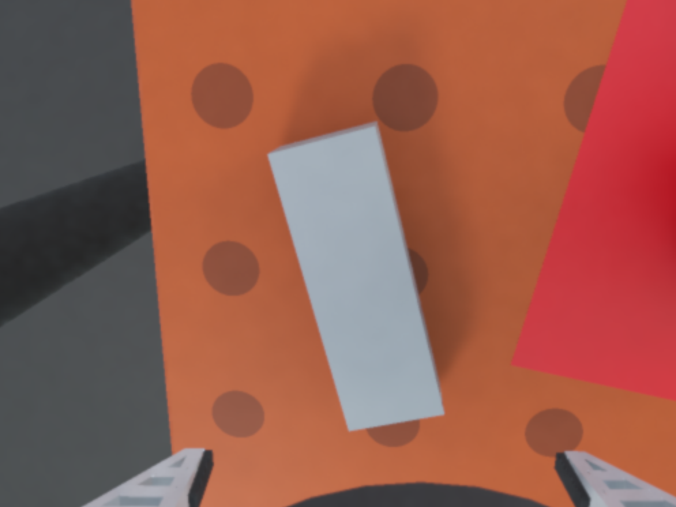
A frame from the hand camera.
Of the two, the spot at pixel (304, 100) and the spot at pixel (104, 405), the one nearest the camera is the spot at pixel (304, 100).
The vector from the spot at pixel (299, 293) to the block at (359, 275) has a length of 33 mm.
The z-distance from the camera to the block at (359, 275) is 185 mm.
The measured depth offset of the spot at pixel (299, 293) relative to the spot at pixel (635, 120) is 28 mm.
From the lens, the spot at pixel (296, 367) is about 218 mm away.
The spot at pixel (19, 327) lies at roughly 1312 mm from the camera.
